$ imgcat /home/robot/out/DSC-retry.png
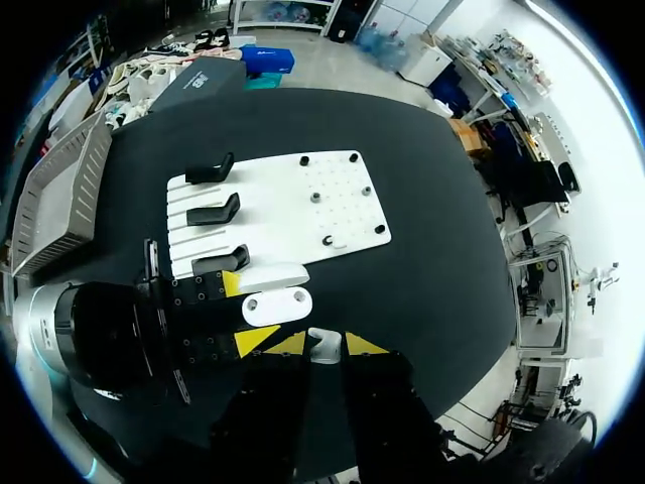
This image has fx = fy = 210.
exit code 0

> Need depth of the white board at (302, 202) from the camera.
274 mm.
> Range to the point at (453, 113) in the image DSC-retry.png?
1608 mm.
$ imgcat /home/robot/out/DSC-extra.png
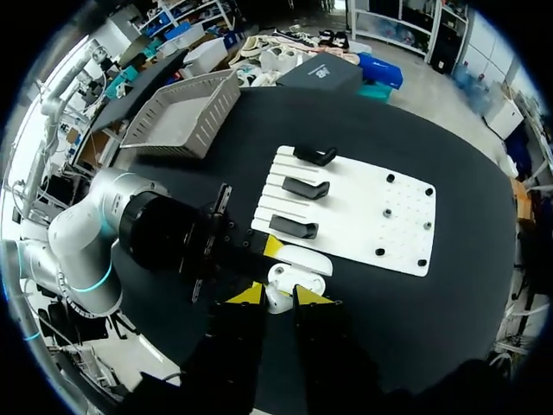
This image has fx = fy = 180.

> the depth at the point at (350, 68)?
512 mm.
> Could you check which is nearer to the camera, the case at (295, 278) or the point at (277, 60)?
The case at (295, 278).
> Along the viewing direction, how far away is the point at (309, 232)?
238 mm.
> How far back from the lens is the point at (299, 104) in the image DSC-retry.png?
323 mm.
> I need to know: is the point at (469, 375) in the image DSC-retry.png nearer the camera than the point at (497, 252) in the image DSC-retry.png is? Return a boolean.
True
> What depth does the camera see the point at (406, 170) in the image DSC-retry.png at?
355 mm.
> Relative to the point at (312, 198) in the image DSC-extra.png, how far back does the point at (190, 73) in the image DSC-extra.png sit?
670 mm.
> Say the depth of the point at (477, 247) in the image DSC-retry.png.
379 mm.
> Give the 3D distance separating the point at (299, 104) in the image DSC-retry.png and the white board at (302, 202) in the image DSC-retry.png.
216 mm.
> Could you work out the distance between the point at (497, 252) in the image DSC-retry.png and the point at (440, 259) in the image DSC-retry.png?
238 mm.
